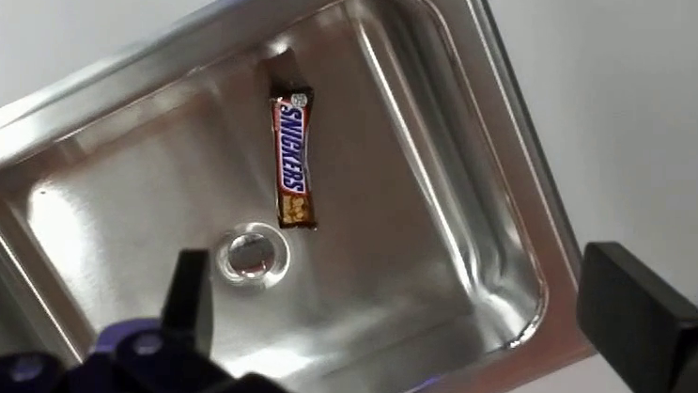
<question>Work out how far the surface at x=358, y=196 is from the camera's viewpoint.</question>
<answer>61.1 cm</answer>
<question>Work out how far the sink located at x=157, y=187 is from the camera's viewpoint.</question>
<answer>58.1 cm</answer>
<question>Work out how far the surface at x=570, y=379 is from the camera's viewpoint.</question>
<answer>68.9 cm</answer>
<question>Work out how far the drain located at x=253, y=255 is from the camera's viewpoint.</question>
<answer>61.4 cm</answer>
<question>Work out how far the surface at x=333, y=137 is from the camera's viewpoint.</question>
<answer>59.1 cm</answer>
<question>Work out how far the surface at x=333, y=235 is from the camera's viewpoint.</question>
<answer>61.9 cm</answer>
